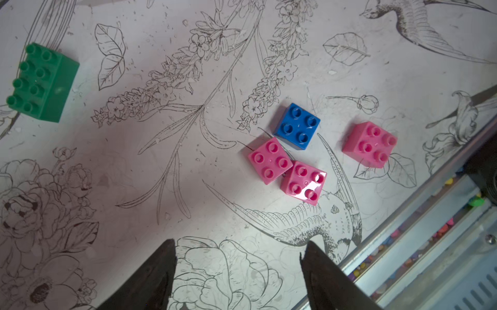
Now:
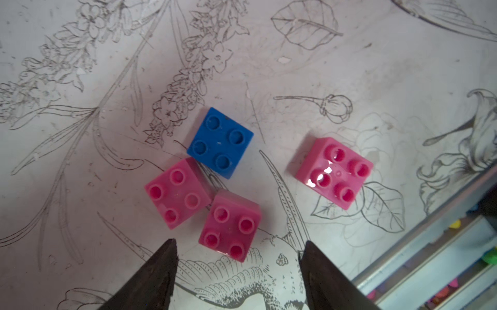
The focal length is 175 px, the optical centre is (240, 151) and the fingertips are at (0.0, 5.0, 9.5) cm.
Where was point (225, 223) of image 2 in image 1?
[305, 177]
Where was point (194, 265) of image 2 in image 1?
[272, 216]
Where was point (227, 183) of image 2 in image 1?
[297, 155]
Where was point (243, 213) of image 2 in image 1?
[315, 171]
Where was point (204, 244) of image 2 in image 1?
[291, 193]
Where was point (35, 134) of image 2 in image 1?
[156, 125]
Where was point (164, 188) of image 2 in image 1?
[265, 156]
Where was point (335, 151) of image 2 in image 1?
[374, 129]
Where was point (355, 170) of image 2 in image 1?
[387, 141]
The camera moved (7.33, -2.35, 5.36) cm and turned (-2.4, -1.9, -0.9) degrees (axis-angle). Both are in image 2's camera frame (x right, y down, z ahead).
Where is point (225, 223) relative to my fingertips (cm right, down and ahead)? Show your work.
In image 1: (305, 177)
Lens distortion: small
With the camera's turn undone = (305, 177) rotated by (2.4, 1.9, 0.9) degrees = (311, 171)
Disparity in x = 311 - 225 = 86 px
Pixels from centre = 311 - 240 = 71 px
Depth = (focal length * move right - pixels from centre * move ahead) / disparity = (175 * 7.33 - 71 * 5.36) / 86 = (1282.75 - 380.56) / 86 = 902.19 / 86 = 10.5 cm
Right of the camera ≈ -0.9 cm
Down from the camera ≈ 4.1 cm
Offset = (right, down, depth) - fingertips = (-0.9, 4.1, 10.5) - (0.0, 5.0, 9.5) = (-0.9, -0.9, 1.0) cm
If I closed now, would that point be between the fingertips? maybe
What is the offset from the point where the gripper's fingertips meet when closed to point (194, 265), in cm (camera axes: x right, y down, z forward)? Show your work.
In image 1: (272, 216)
Lens distortion: small
With the camera's turn undone = (272, 216) rotated by (2.4, 1.9, 0.9) degrees = (277, 209)
Disparity in x = 277 - 194 = 83 px
Pixels from centre = 277 - 240 = 37 px
Depth = (focal length * move right - pixels from centre * move ahead) / disparity = (175 * 7.33 - 37 * 5.36) / 83 = (1282.75 - 198.32) / 83 = 1084.43 / 83 = 13.1 cm
Right of the camera ≈ -3.4 cm
Down from the camera ≈ 8.1 cm
Offset = (right, down, depth) - fingertips = (-3.4, 8.1, 13.1) - (0.0, 5.0, 9.5) = (-3.4, 3.1, 3.6) cm
If I closed now, would that point be between the fingertips? no
